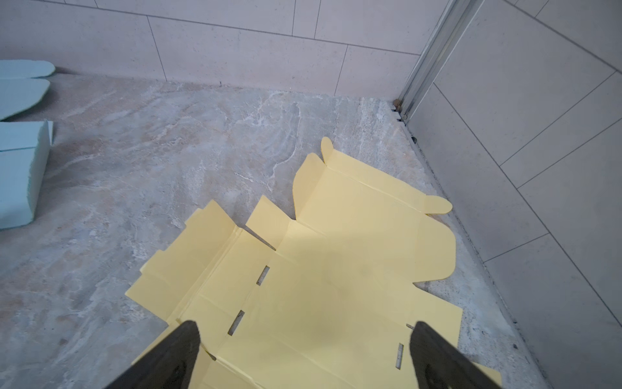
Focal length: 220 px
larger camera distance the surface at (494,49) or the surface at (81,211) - The surface at (494,49)
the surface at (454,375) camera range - 2.6 in
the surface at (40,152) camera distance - 9.5 in
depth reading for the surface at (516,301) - 11.3 in
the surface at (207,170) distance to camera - 11.0 in
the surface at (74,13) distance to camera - 12.1 in
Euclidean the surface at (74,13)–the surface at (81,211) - 11.2 in
